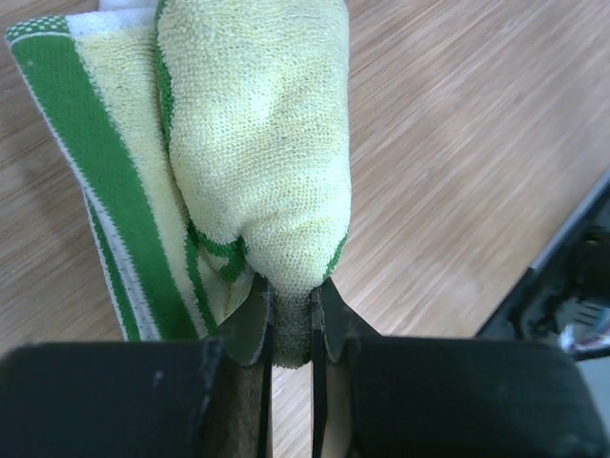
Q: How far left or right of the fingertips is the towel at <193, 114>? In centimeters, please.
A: left by 2.8
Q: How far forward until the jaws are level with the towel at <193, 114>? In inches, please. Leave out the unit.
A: 0.4
